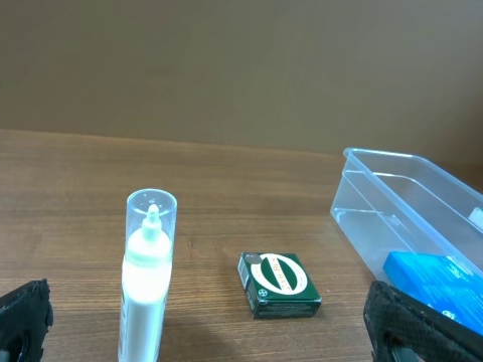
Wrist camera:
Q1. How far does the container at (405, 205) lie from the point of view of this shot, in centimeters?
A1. Approximately 32.8 centimeters.

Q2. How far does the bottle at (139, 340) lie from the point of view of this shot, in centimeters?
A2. Approximately 20.0 centimeters.

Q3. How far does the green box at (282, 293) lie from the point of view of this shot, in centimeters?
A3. Approximately 30.1 centimeters.

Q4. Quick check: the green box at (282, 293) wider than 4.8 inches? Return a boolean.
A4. False

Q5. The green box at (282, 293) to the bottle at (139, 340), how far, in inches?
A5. Close to 5.9 inches.

